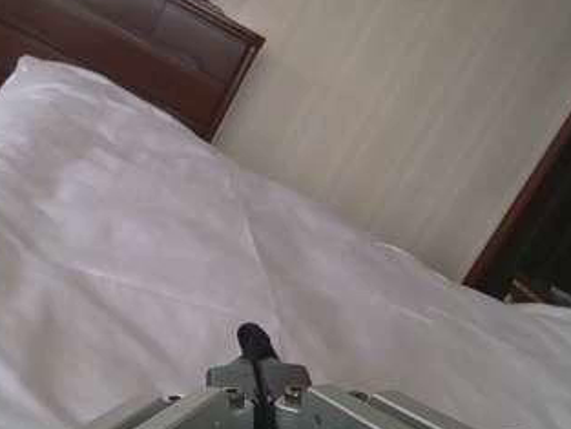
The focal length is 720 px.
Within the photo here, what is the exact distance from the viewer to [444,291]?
1.278 m

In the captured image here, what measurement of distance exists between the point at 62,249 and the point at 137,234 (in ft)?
0.351

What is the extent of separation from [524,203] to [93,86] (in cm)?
285.7

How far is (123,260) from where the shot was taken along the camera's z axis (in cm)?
58.4

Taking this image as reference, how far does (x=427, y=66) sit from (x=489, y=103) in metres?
0.369

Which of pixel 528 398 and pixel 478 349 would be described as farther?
pixel 478 349

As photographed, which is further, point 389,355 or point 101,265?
point 389,355

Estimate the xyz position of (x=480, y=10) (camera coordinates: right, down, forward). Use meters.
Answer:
(0.896, -0.947, 3.423)

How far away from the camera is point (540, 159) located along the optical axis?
12.112ft

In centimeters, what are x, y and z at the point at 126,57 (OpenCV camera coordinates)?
(-60.9, -60.1, 270.7)

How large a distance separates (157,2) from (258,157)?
98.4 cm

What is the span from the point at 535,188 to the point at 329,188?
3.274 feet

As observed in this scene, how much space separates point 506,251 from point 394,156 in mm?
733

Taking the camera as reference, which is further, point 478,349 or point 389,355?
point 478,349

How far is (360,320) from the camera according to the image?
2.504 feet

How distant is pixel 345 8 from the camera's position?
330.6cm

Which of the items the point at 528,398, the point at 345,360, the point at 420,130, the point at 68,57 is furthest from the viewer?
the point at 420,130

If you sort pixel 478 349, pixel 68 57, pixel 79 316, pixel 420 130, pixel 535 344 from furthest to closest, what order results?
pixel 420 130 → pixel 68 57 → pixel 535 344 → pixel 478 349 → pixel 79 316

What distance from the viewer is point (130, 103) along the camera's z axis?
1229 millimetres

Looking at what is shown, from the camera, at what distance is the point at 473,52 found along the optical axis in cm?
347.6

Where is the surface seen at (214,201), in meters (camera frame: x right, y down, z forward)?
(-0.090, -0.016, 0.893)

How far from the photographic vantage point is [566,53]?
356.2cm

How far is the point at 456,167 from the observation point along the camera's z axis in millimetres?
3631
